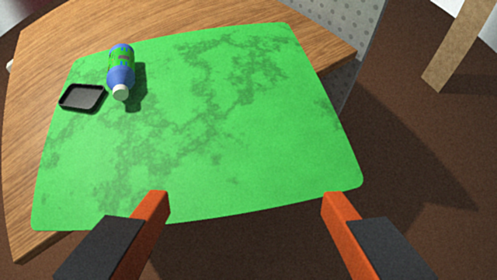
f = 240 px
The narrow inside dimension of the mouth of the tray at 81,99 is 6.0 cm.
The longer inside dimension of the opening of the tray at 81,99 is 11.4 cm.
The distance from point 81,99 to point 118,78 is 12.7 cm.
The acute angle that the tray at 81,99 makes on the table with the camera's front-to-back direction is 80 degrees.
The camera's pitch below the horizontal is 58 degrees.
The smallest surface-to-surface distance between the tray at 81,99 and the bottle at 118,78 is 1.9 cm.
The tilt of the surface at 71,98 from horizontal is 1 degree.
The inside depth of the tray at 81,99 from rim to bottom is 1.1 cm.
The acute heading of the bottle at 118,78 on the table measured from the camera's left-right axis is 70 degrees.
